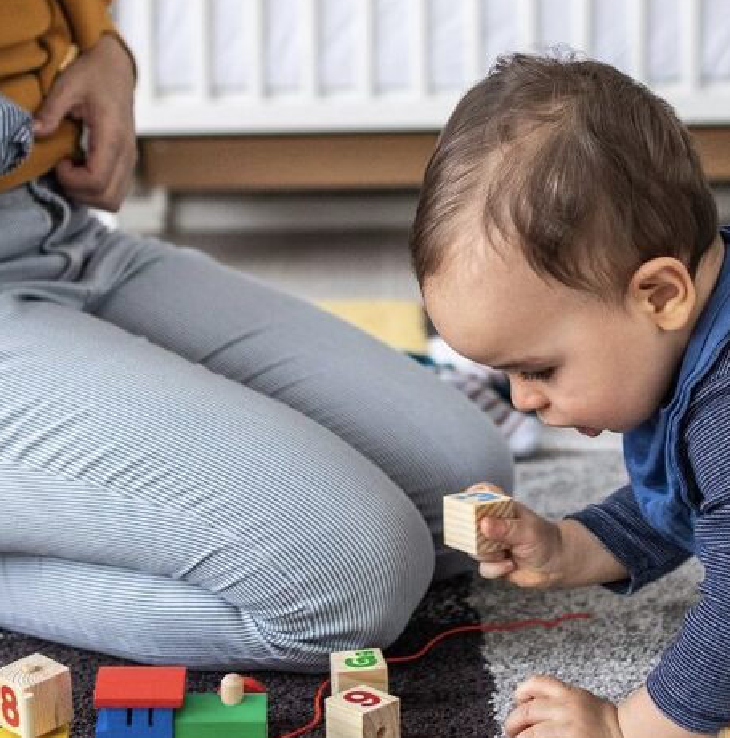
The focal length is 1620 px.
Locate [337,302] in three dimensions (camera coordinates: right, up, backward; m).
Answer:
(-0.04, 0.10, -2.34)

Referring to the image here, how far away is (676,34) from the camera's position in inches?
103

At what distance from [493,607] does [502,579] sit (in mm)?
70

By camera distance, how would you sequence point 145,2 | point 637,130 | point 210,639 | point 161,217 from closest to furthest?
point 637,130, point 210,639, point 145,2, point 161,217

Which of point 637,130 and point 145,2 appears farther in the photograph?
point 145,2

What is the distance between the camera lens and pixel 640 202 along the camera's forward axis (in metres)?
0.81

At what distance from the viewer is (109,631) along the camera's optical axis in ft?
3.42

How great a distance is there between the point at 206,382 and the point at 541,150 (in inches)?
13.1

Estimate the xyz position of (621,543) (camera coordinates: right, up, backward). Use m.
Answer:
(0.16, -0.11, -1.02)

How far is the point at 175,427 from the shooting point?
1000 mm

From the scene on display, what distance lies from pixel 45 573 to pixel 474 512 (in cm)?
30

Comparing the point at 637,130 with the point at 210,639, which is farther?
the point at 210,639

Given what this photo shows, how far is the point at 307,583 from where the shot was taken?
3.22 ft

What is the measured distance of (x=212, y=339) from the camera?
1.22m

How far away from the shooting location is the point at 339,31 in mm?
2626

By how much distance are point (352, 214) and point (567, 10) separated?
0.79m

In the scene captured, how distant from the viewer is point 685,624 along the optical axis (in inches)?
33.2

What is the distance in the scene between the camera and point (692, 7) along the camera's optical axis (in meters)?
2.57

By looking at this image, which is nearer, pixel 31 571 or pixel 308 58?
pixel 31 571

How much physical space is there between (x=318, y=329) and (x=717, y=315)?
452mm

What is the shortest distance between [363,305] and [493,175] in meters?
1.49

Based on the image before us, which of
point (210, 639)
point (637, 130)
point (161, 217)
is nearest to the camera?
point (637, 130)

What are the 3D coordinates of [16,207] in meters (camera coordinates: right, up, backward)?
(-0.25, 0.11, -1.14)
